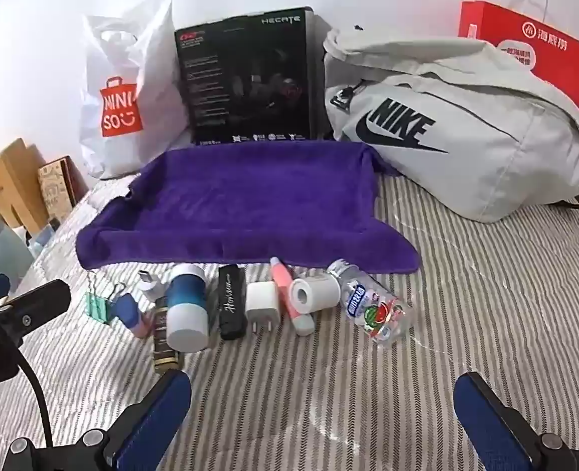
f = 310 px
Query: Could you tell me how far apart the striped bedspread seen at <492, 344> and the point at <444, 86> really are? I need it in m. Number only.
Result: 0.295
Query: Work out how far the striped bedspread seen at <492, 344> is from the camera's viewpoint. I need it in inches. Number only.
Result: 8.2
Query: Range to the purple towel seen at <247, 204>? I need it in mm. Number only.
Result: 386
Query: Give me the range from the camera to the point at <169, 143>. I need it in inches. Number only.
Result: 20.1
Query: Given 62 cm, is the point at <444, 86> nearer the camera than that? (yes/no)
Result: Yes.
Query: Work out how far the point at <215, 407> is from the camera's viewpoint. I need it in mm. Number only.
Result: 202
